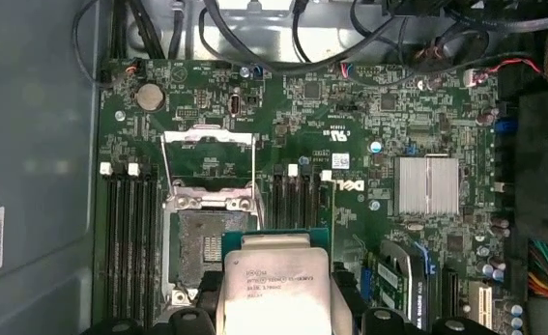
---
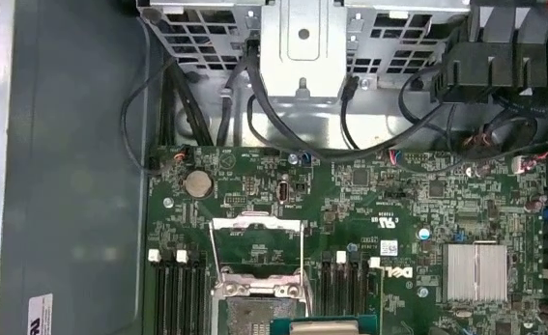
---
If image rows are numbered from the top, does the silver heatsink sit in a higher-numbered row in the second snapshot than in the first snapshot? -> yes
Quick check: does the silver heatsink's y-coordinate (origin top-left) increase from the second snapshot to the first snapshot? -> no
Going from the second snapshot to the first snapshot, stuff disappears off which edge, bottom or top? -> top
